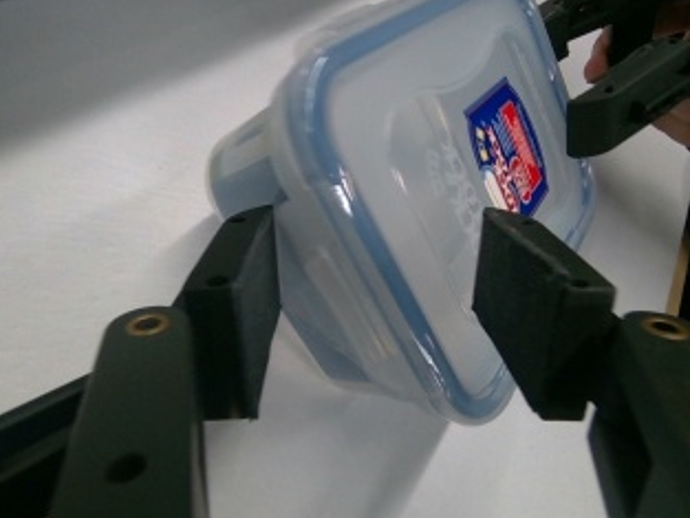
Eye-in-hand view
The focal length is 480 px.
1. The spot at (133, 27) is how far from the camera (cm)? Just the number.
16.1
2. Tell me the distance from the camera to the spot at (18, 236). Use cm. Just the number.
11.9
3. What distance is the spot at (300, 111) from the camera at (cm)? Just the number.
9.3
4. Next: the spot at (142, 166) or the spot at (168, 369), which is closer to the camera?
spot at (168, 369)
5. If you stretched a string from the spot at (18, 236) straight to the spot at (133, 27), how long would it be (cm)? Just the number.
8.5
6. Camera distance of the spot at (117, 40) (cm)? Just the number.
15.6
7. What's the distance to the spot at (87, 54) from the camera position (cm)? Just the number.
14.9
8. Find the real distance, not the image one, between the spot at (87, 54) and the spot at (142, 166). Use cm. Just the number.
4.2
